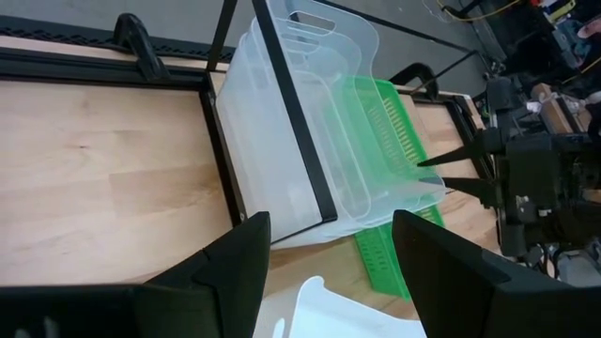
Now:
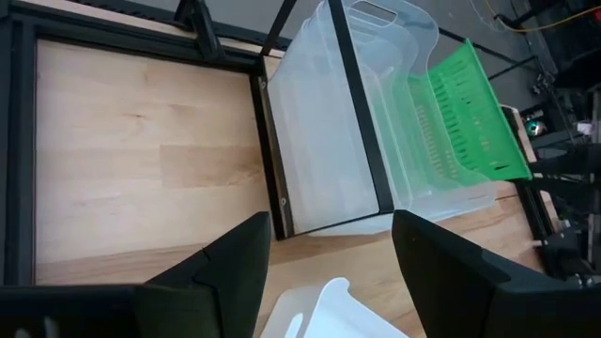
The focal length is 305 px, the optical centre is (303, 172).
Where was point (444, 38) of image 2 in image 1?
[398, 33]
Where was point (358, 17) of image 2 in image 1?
[297, 28]
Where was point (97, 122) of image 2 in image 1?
[35, 159]
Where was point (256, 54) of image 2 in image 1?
[202, 70]
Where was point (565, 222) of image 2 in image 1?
[524, 197]
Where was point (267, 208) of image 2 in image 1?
[229, 225]
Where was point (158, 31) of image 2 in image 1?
[94, 57]
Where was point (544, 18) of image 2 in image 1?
[487, 6]
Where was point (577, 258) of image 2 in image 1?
[536, 230]
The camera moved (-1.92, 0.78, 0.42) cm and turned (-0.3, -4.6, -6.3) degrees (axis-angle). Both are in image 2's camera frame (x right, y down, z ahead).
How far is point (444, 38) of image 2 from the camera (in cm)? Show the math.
Match in image 1: (398, 33)
Lens distortion: small
Corrected for the turn = (398, 33) rotated by (0.3, 4.6, 6.3) degrees = (441, 40)
Shift in x = 441 − 444 = -3 px, too small to triangulate
Depth by eye ≈ 267.5 cm
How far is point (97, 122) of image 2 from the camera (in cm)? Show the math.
Match in image 1: (35, 159)
Lens distortion: small
Corrected for the turn = (35, 159) rotated by (0.3, 4.6, 6.3) degrees = (78, 132)
Shift in x = 78 − 97 = -19 px
Pixels from centre = 78 − 303 = -225 px
Depth = (focal length × move right − pixels from centre × move ahead) ÷ shift = (305 × (-1.92) − (-225) × 0.42) ÷ (-19) = (-585.6 − (-94.5)) ÷ (-19) = -491.1 ÷ (-19) = 25.8 cm
